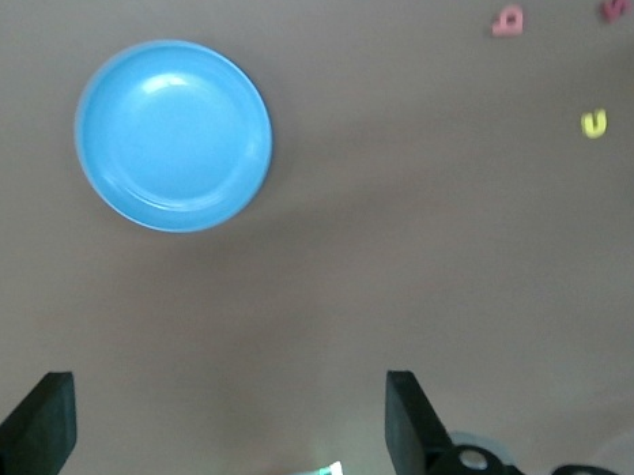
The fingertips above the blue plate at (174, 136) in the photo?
No.
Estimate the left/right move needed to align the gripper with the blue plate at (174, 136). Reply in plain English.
About 8.6 cm left.
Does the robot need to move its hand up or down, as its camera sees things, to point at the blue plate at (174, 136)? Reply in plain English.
Camera frame says up.
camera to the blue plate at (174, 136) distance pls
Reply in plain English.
Roughly 55.6 cm.
